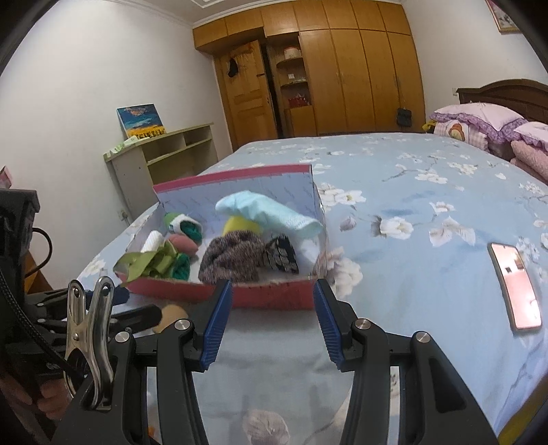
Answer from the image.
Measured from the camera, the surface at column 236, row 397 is 137 millimetres away.
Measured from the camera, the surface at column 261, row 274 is 248 millimetres away.
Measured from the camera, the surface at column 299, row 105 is 2662 millimetres away.
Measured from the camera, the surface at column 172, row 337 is 66 millimetres away.
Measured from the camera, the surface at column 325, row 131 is 2538 millimetres away.
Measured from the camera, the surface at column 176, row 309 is 196 millimetres away.
